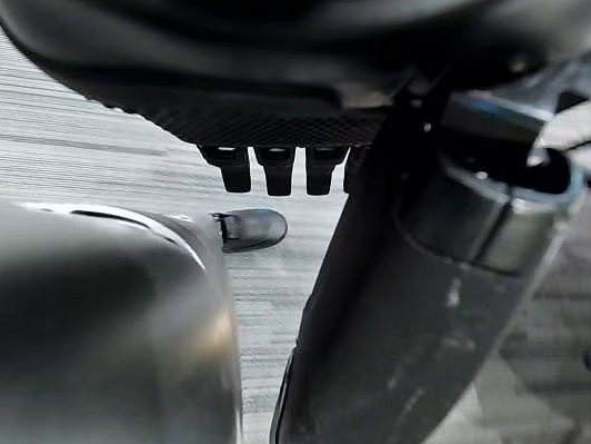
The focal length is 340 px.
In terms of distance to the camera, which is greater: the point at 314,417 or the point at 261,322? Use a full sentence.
Depth comparison of the point at 314,417 and the point at 261,322: the farther is the point at 261,322.
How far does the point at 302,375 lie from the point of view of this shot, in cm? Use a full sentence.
The point at 302,375 appears at a camera distance of 7.0 centimetres.
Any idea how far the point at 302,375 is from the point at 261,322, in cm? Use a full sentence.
The 3D distance between the point at 302,375 and the point at 261,322 comes to 53.1 centimetres.
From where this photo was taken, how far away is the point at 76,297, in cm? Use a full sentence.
The depth of the point at 76,297 is 9.8 centimetres.
